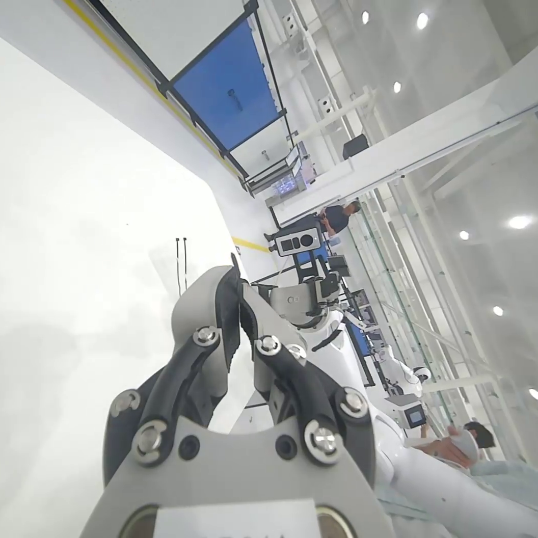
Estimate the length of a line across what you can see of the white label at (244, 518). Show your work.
Physical span ≈ 3.2 cm
Endpoints: (156, 518), (316, 518)
Apparent span = 316 − 156 = 160 px
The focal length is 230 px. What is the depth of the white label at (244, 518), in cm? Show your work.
Distance from the camera = focal length × physical span ÷ apparent span = 230 × 3.2 ÷ 160 = 4.6 cm
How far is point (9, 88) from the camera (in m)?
0.253
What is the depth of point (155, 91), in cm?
197.0
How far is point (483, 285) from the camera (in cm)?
331.0
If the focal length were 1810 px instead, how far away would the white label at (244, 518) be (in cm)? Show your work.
Distance from the camera = focal length × physical span ÷ apparent span = 1810 × 3.2 ÷ 160 = 36.2 cm
